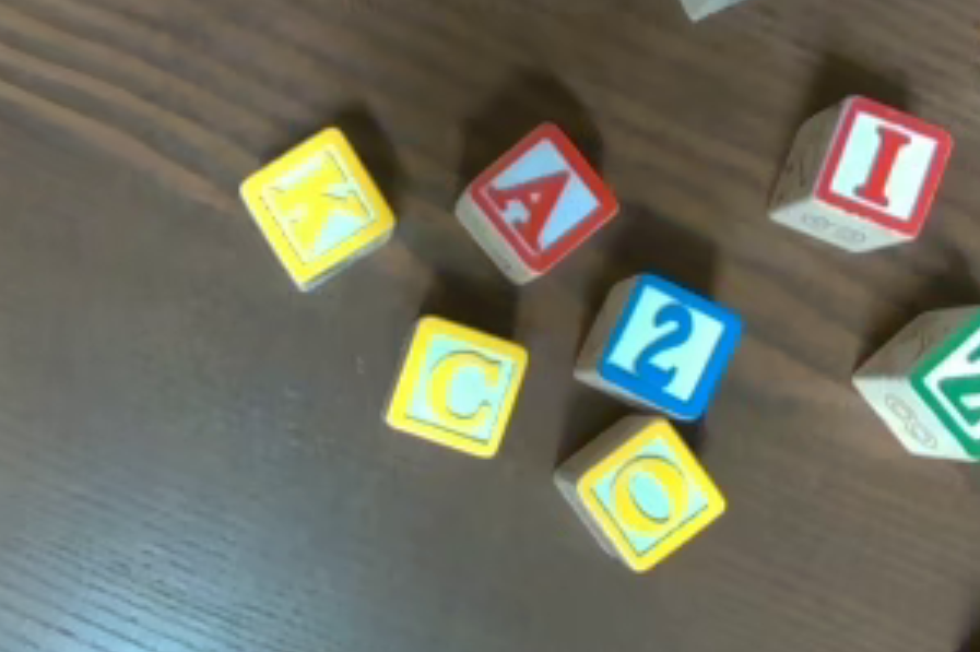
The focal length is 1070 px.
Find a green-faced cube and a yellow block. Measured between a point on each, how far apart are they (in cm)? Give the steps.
Green-faced cube: at (955, 388), depth ≈ 27.4 cm
Yellow block: at (316, 201), depth ≈ 27.1 cm
Offset across the image ≈ 17.2 cm
Depth offset = 27.4 − 27.1 = 0.3 cm
Distance = √(offset across the image² + depth offset²) = √(17.2² + 0.3²) = 17.2 cm
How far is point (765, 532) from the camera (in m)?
0.304
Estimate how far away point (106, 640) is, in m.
0.301
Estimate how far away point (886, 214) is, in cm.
27.3
